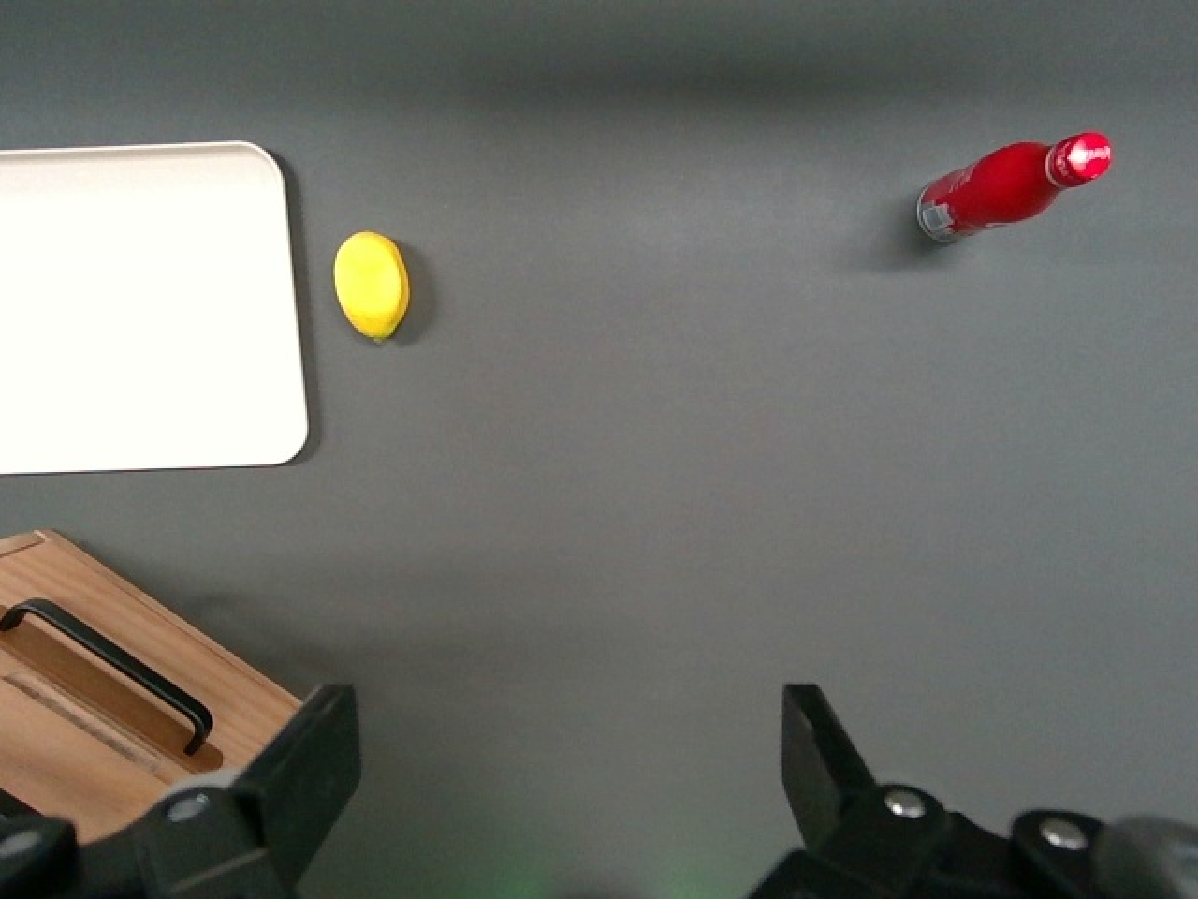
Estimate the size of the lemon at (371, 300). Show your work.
Physical size ≈ 8.3 cm
Opposite edges: (371, 233), (371, 338)
Size in pixels = 338 - 233 = 105 px
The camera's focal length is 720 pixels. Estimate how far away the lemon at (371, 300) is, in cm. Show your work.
Depth = focal length × physical size / size in pixels = 720 × 8.3 / 105 = 56.9 cm
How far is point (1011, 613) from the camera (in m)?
0.661
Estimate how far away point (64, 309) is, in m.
0.614
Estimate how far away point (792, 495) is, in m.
0.643
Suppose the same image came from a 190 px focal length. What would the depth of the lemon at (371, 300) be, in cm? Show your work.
Depth = focal length × physical size / size in pixels = 190 × 8.3 / 105 = 15.0 cm
